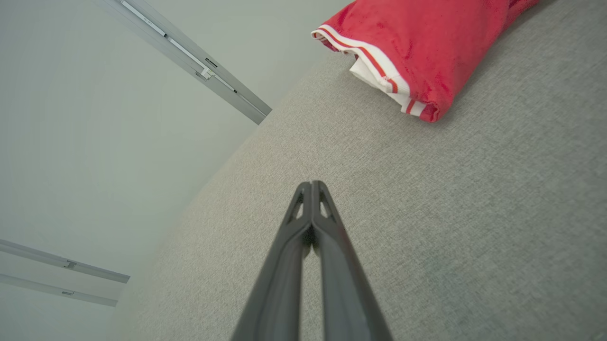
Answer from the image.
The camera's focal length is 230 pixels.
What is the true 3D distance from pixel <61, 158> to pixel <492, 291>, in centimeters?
96.8
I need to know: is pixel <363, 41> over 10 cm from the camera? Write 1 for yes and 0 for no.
1
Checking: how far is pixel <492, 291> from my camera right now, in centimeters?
11.7
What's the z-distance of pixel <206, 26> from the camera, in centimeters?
57.1
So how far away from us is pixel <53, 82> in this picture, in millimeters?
548
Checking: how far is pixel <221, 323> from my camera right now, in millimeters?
228
